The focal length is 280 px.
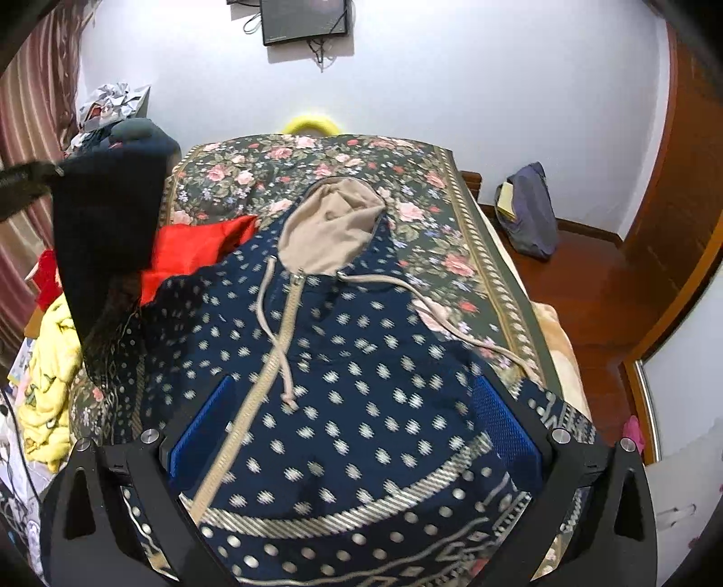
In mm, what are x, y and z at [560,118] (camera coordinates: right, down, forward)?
(1053, -921, 889)

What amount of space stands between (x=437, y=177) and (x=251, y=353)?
539mm

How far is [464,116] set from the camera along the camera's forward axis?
1045 millimetres

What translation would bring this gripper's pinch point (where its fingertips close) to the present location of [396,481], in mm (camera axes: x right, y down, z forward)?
(32, 102, 48)

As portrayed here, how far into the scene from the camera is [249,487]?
0.17m

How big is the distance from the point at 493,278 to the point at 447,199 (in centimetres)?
24.3

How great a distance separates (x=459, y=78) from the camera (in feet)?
2.96

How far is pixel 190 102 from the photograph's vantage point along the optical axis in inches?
41.46

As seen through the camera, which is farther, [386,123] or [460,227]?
[386,123]

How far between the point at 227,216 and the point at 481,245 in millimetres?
509

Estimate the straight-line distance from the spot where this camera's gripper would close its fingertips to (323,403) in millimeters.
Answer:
115

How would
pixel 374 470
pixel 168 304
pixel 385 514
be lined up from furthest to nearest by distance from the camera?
1. pixel 168 304
2. pixel 374 470
3. pixel 385 514

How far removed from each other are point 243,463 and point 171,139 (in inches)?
69.18

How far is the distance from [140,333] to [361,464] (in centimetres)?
34.0

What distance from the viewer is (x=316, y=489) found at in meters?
0.17

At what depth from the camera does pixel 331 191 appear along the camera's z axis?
44.6 centimetres

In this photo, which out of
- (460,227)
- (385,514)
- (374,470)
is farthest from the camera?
(460,227)

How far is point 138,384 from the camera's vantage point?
0.25 meters

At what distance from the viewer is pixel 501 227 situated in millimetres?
1320

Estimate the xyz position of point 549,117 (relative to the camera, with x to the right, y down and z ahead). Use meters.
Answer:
(0.984, -0.912, 0.913)

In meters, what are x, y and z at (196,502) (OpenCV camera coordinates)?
(-0.123, 0.159, 0.147)

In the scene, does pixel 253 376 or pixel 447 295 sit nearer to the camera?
pixel 253 376

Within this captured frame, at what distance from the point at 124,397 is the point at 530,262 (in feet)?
4.93

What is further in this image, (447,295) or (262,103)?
(262,103)

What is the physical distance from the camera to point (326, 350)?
261mm

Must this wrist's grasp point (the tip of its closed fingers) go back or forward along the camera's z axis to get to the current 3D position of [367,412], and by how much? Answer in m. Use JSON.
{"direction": "forward", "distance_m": 0.092}

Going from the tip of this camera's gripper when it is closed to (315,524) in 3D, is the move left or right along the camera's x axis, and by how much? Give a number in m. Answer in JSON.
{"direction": "left", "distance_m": 0.029}
